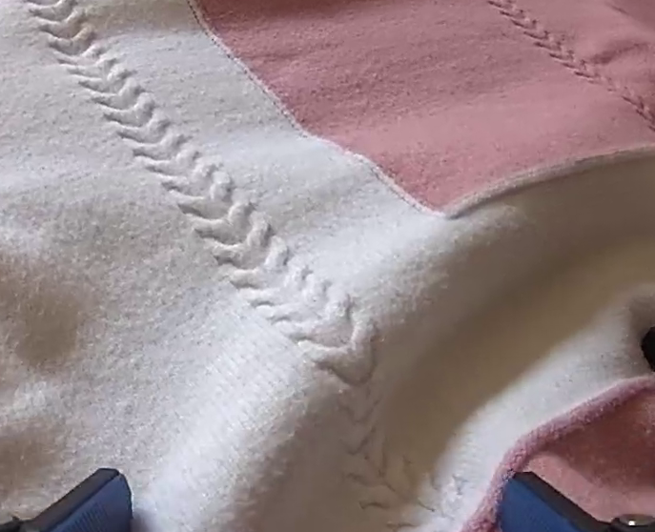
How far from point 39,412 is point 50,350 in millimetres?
19

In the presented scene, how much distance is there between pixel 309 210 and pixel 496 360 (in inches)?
2.92

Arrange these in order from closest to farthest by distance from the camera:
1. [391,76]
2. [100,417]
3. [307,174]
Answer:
[100,417] → [307,174] → [391,76]

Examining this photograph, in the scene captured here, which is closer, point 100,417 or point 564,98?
point 100,417

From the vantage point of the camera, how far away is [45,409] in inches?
6.46

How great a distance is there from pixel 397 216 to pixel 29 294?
11.0 centimetres

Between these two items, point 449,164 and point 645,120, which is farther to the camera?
point 645,120

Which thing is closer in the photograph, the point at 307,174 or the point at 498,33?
the point at 307,174

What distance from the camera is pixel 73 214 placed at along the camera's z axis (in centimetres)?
20.5

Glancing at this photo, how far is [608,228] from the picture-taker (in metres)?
0.258

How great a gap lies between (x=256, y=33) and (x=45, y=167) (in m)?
0.124

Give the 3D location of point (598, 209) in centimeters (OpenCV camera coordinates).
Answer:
(10.1, -2.2, 25.3)

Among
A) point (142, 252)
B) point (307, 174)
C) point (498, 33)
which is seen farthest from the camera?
point (498, 33)

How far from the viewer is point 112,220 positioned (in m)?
0.208

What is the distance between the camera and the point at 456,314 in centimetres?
20.0

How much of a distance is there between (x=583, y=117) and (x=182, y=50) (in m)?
0.170

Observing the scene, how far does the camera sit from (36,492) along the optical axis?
0.149 metres

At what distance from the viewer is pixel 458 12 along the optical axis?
364 millimetres

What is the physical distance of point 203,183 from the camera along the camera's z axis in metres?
0.223

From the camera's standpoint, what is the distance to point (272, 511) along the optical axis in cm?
15.4

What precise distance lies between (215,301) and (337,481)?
63mm

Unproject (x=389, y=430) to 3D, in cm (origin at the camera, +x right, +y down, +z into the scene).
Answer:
(1.6, 4.2, 17.9)

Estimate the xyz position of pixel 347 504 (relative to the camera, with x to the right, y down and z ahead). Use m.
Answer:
(0.005, 0.058, 0.165)
